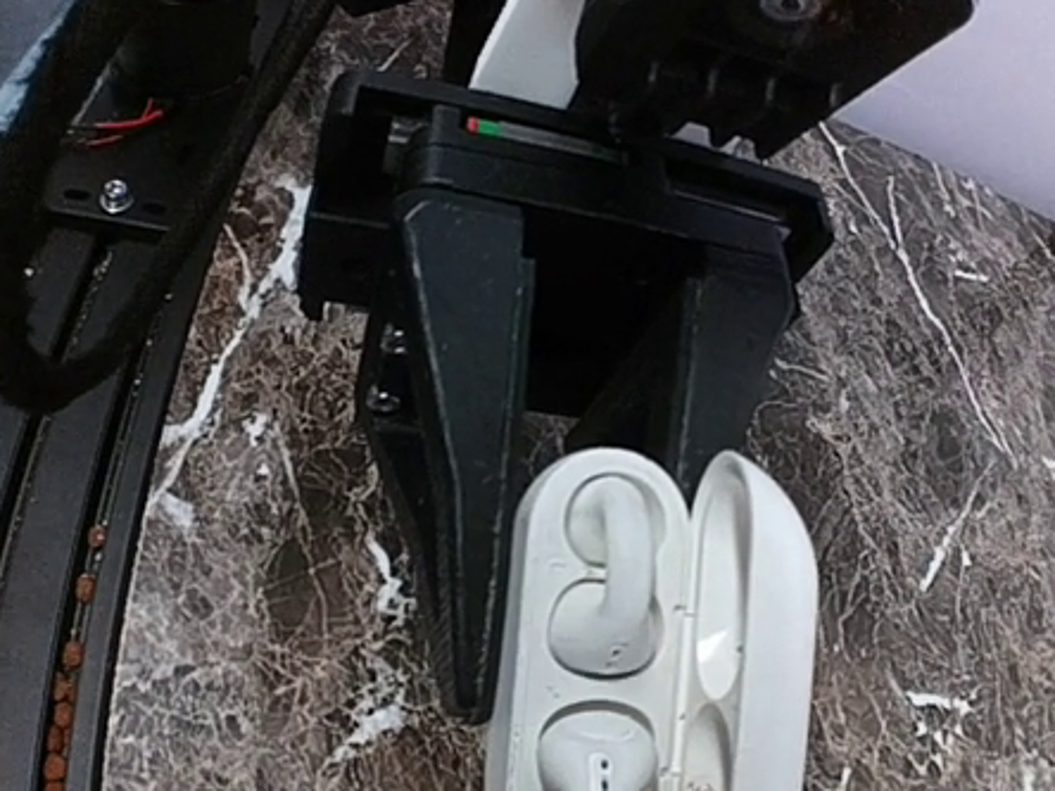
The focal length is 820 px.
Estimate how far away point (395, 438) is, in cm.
15.2
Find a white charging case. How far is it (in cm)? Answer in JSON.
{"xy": [678, 706], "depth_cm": 10.4}
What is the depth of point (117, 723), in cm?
19.9
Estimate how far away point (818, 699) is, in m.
0.297
